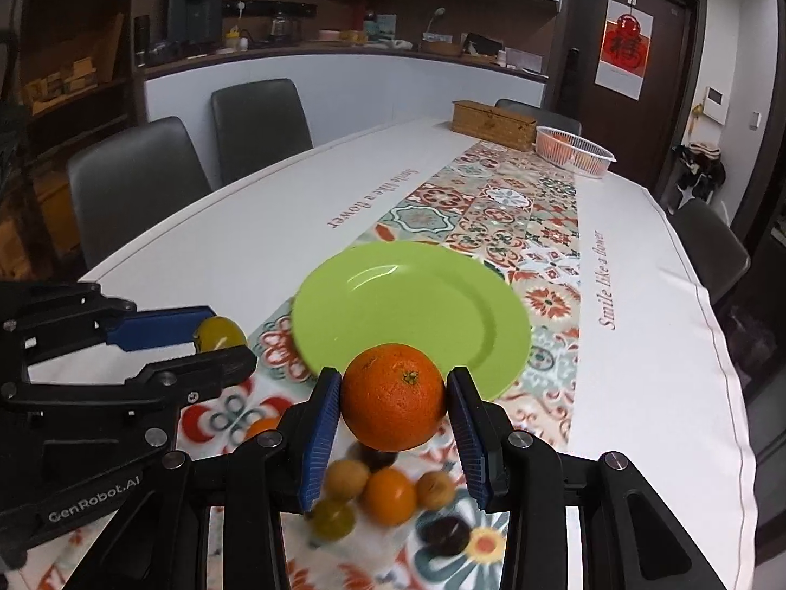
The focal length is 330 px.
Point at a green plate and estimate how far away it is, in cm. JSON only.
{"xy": [430, 298], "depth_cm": 34.2}
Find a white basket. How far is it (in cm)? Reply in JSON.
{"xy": [568, 152], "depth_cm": 77.6}
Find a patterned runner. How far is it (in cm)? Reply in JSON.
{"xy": [499, 205], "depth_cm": 55.3}
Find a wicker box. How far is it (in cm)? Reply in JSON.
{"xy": [511, 129], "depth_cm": 88.0}
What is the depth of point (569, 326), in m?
0.334
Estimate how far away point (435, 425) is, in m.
0.106
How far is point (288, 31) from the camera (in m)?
1.257
